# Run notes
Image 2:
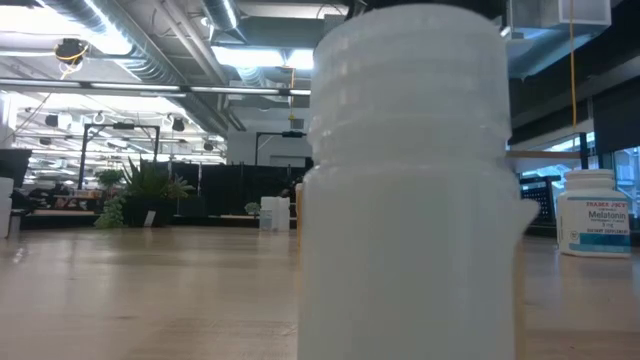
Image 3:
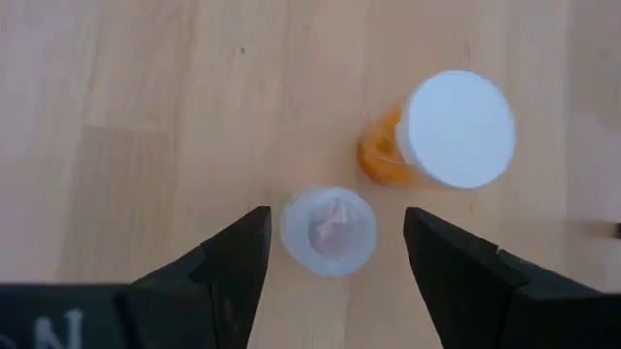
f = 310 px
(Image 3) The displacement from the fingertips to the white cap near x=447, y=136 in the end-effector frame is 4 cm to the right, 3 cm up and 2 cm forward.
